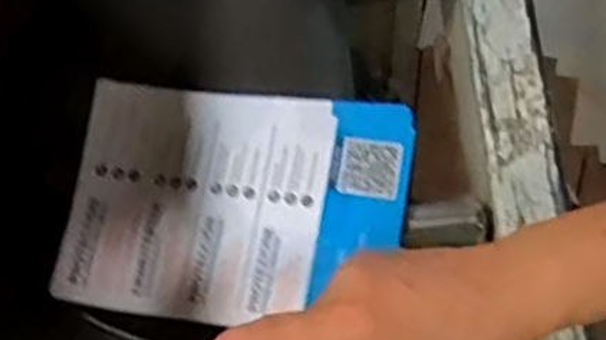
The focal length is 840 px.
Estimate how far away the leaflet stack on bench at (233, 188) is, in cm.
53.7
